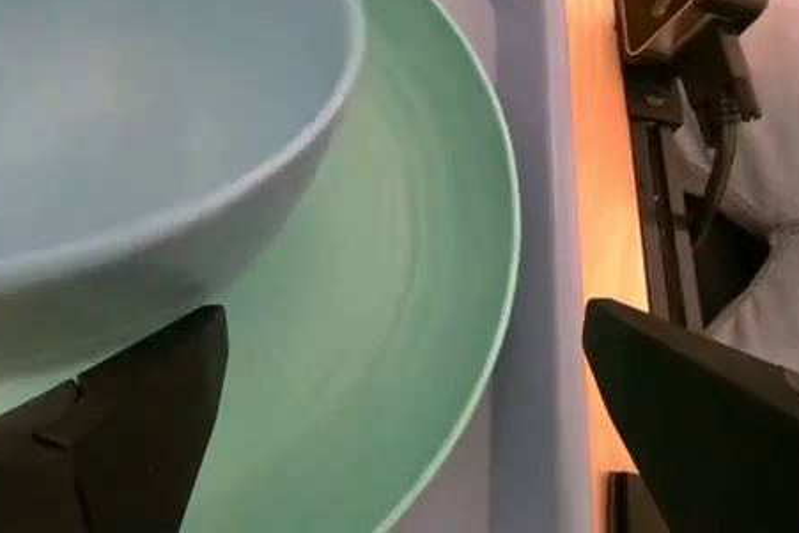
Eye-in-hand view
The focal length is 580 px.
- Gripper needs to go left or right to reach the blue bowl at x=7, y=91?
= left
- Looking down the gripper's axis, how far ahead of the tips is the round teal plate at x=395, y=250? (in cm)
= 6.9
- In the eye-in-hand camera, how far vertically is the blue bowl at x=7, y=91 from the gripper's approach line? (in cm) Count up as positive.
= 3.4
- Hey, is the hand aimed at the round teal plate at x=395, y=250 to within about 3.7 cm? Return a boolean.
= true
